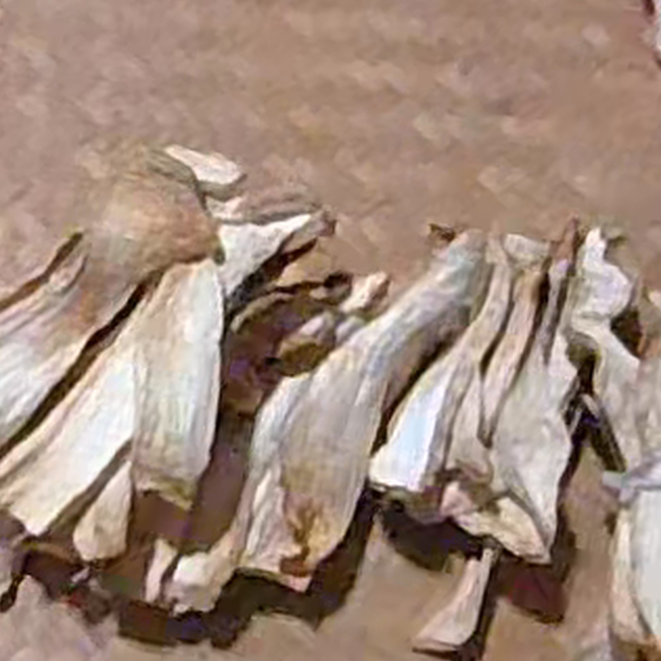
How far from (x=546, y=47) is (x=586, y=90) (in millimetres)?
26

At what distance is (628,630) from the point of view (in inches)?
15.13

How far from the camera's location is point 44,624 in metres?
0.395

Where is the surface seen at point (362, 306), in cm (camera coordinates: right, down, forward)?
(1.0, -0.8, 42.0)

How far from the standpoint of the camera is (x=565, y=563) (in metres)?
0.428

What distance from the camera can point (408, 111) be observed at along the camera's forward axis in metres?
0.505

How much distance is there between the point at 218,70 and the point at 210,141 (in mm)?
36

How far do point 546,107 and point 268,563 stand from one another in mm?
234

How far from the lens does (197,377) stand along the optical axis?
36.3 cm

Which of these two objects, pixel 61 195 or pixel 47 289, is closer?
pixel 47 289

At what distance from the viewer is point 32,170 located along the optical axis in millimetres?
466

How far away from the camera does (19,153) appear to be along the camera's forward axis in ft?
1.540

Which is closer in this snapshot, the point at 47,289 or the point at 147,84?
the point at 47,289

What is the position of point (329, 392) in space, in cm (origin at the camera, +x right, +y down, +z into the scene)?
(-0.1, 1.9, 39.1)

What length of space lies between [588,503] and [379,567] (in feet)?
0.246

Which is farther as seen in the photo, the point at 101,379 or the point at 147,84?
the point at 147,84

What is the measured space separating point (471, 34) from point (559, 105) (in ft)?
0.159

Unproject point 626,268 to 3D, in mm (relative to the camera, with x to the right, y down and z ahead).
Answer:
(102, -22, 447)

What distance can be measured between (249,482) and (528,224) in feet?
0.523

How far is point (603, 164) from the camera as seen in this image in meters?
0.501

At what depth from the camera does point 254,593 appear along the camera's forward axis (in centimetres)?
40.6
